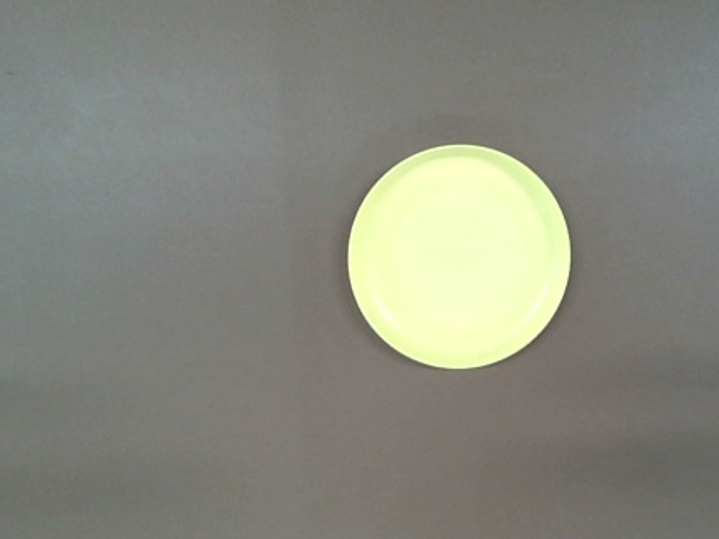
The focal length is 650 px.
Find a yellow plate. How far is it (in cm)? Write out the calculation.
Pixel: (461, 237)
Opposite edges: (459, 146), (459, 367)
Span in pixels = 367 − 146 = 221 px
Physical span ≈ 18.4 cm
Distance from the camera = focal length × physical span / span in pixels = 650 × 18.4 / 221 = 54.1 cm
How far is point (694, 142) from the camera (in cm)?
52.9
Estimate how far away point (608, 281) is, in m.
0.552
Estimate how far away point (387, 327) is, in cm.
55.2
